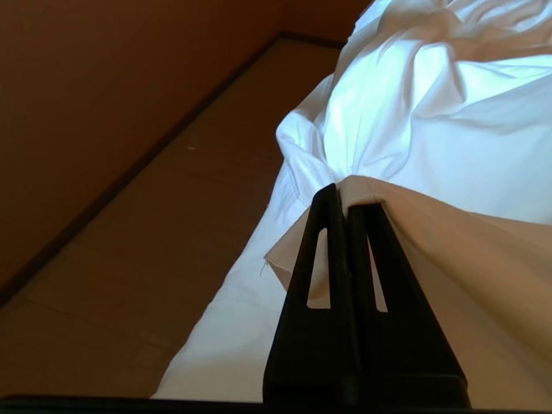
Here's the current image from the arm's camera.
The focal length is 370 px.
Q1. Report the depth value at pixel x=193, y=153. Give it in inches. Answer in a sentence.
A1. In this image, the depth of pixel x=193, y=153 is roughly 55.8 in.

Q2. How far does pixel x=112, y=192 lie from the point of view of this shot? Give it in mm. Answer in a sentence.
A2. Along the camera's viewing axis, pixel x=112, y=192 is 1281 mm out.

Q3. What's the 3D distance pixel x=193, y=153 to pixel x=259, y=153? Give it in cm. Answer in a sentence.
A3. In the real scene, pixel x=193, y=153 and pixel x=259, y=153 are separated by 24.3 cm, point to point.

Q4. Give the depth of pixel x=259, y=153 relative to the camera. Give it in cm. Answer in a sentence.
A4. The z-distance from the camera to pixel x=259, y=153 is 140.7 cm.

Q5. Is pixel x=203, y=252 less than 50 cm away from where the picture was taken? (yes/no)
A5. no

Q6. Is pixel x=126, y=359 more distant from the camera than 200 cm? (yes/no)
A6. no

